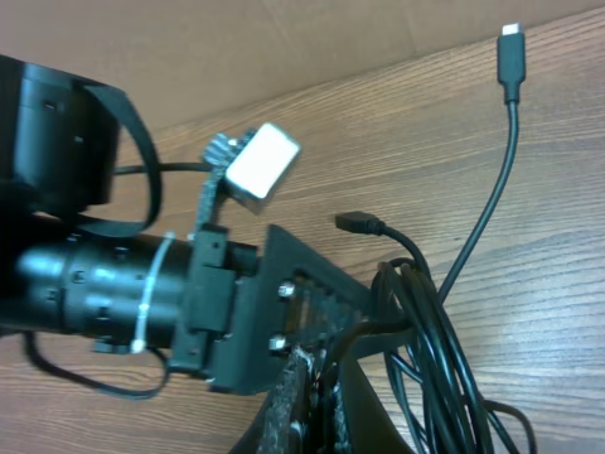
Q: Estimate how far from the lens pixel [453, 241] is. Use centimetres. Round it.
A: about 41 cm
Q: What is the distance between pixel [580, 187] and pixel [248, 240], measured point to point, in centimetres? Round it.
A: about 37 cm
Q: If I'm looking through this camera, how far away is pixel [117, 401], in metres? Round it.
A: about 0.54 m
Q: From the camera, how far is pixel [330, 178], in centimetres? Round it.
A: about 51 cm
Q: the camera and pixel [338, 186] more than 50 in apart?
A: nope
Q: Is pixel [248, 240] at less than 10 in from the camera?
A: nope
